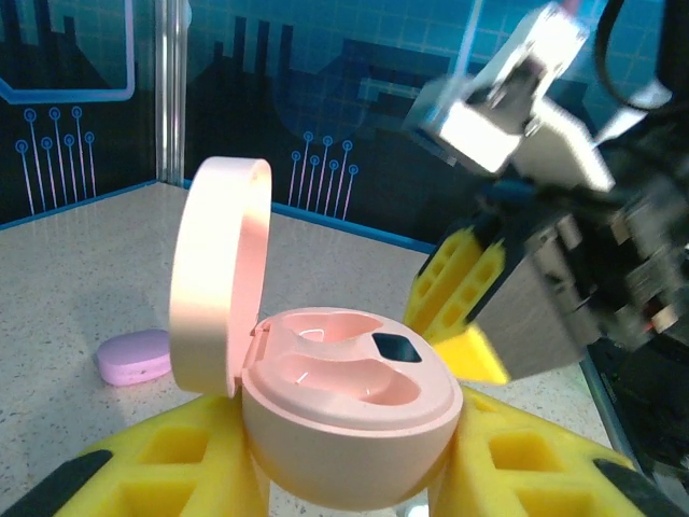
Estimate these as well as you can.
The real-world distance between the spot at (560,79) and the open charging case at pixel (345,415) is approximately 70.3 cm.
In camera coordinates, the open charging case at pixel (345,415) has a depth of 5.9 cm.
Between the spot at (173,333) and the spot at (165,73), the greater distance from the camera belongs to the spot at (165,73).
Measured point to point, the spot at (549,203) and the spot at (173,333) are 16.3 cm apart.
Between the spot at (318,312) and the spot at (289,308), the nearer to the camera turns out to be the spot at (318,312).
